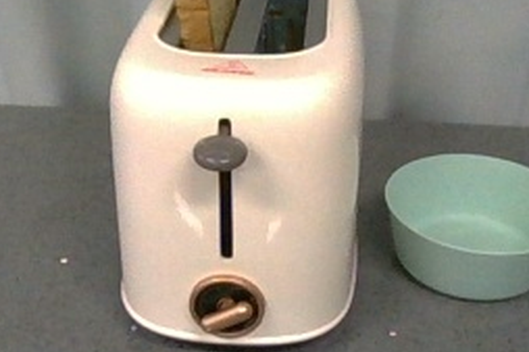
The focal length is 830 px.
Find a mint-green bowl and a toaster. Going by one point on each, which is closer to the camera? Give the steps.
Mint-green bowl: pixel (480, 225), depth ≈ 57.6 cm
Toaster: pixel (236, 138), depth ≈ 38.0 cm
Comparison: 38.0 < 57.6
Answer: toaster
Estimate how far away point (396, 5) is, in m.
0.69
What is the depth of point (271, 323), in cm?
44.3
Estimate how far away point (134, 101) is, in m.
0.40
